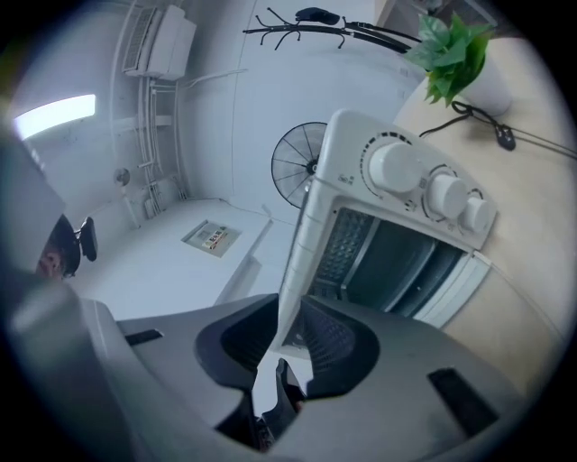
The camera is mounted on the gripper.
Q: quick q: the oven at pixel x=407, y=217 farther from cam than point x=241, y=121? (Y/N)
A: N.
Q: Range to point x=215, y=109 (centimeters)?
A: 126.6 centimeters.
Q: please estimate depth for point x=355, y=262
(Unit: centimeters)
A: 38.8 centimeters.
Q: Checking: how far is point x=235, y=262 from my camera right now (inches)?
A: 47.1 inches.
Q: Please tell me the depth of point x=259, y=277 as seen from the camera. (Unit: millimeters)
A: 1289 millimeters.
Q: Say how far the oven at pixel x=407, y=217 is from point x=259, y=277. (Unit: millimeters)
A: 1360 millimeters.
